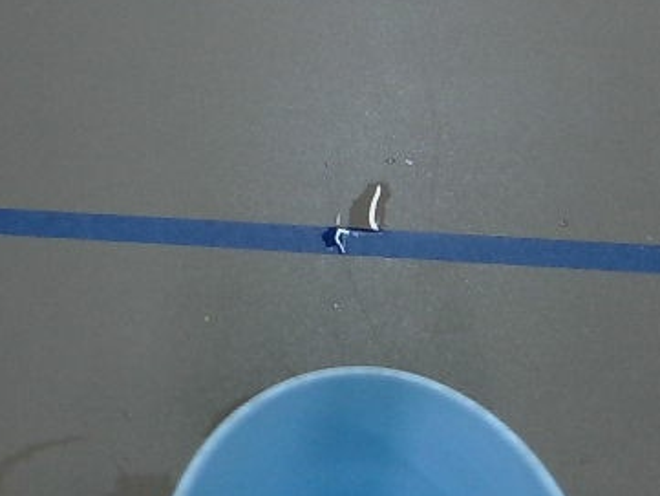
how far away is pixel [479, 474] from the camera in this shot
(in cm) About 17.0 cm.
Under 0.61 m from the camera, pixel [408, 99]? Yes.
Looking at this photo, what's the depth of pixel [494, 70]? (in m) I'd estimate 0.306 m.
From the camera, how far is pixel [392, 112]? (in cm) Around 29.5 cm.
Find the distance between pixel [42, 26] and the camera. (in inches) Close to 12.5 in.
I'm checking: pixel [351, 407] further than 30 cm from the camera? No.
